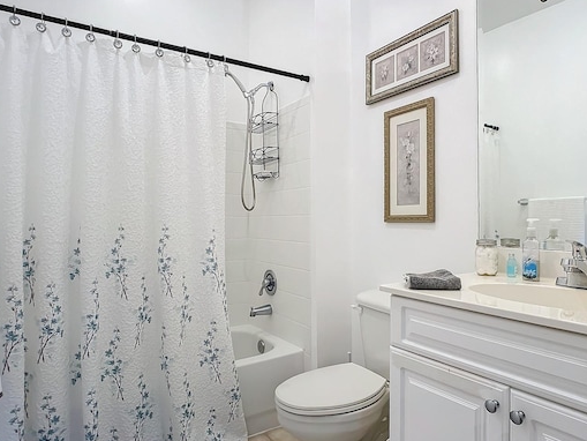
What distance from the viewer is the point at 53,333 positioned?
5.01 ft

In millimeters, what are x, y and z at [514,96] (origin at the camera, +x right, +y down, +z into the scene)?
(811, -453, 1394)

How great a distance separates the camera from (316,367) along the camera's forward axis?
6.57 ft

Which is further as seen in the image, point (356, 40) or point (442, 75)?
point (356, 40)

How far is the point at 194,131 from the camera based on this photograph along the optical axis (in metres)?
1.82

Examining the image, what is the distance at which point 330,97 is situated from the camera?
2.10 m

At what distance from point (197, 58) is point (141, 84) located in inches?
12.9

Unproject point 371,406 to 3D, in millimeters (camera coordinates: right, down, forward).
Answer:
(296, 701, 1435)

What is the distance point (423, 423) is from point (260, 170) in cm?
181

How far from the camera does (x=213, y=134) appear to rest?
73.4 inches

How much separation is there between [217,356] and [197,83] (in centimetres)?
126

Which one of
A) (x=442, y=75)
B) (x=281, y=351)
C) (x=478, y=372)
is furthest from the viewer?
(x=281, y=351)

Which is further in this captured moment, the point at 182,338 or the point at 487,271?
the point at 182,338

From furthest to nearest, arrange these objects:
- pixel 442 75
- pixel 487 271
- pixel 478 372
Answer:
1. pixel 442 75
2. pixel 487 271
3. pixel 478 372

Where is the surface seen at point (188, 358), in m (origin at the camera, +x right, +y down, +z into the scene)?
(-0.46, 0.61, 1.75)

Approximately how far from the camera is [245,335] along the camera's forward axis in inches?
97.7

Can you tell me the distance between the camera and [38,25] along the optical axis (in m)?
1.55

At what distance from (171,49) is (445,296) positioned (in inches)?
59.3

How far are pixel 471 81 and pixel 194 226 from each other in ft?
4.33

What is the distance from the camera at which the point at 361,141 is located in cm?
207

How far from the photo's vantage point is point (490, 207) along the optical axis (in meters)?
1.46

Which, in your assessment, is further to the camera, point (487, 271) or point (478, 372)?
point (487, 271)

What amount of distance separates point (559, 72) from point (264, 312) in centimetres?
187
